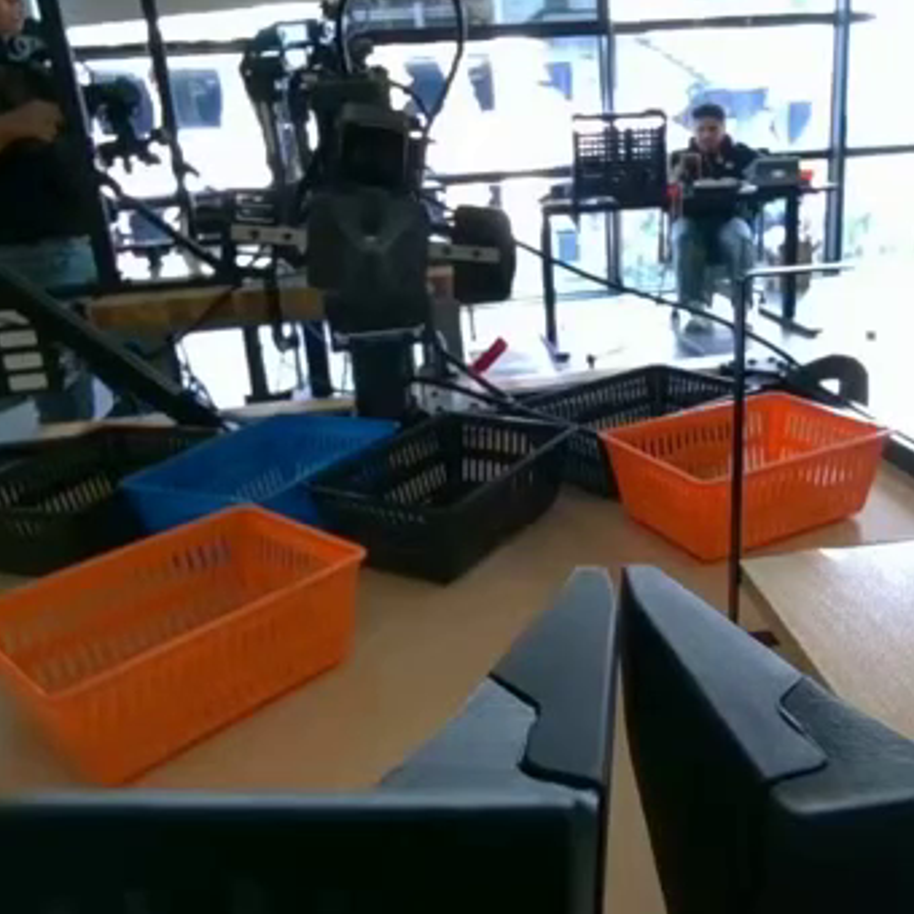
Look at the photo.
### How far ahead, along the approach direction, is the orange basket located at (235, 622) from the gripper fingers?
24.0 cm

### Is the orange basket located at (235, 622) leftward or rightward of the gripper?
left

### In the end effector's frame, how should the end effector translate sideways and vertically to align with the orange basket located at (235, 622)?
left 14.8 cm / down 13.8 cm

